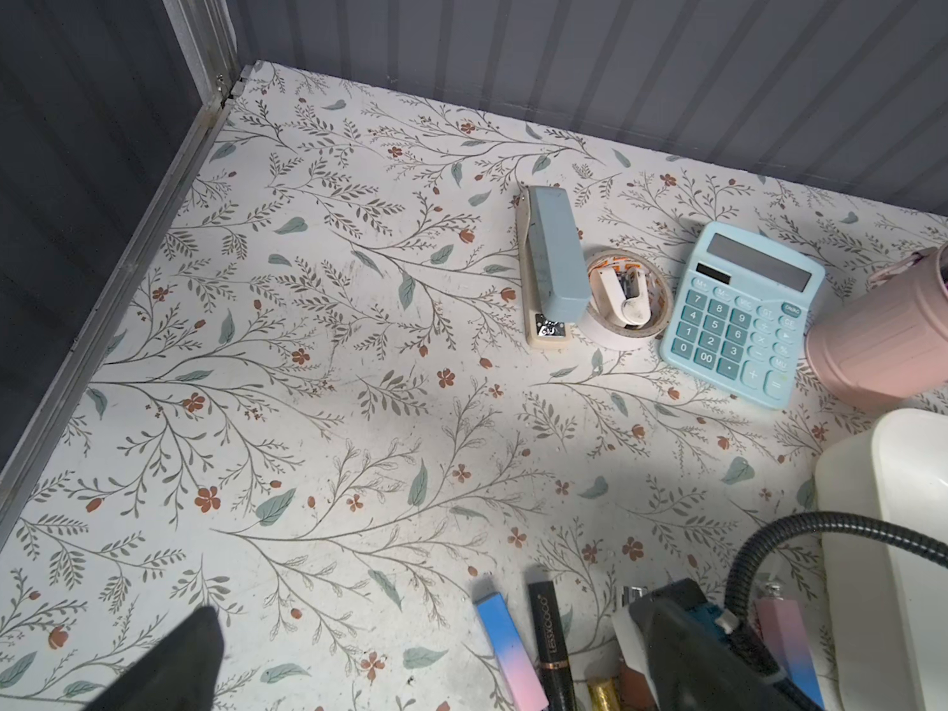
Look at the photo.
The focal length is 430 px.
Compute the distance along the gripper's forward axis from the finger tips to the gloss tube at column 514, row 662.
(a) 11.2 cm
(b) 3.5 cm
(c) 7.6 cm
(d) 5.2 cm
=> a
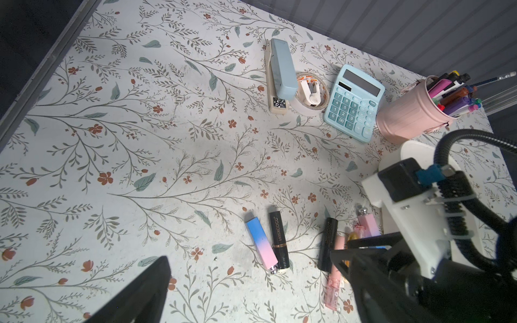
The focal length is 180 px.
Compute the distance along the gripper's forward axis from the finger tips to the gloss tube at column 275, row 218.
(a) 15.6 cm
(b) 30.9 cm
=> a
